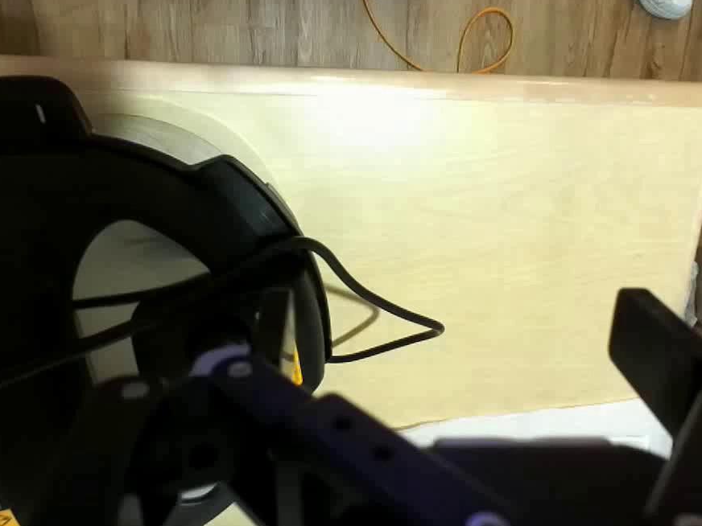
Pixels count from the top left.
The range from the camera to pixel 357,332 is 25 in.
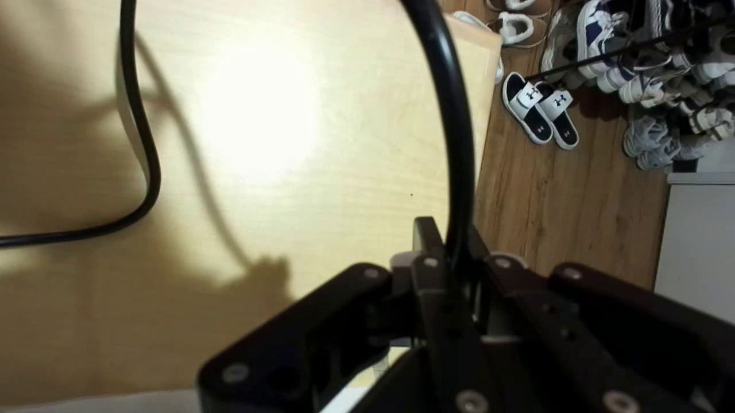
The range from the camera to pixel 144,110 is 13 in.
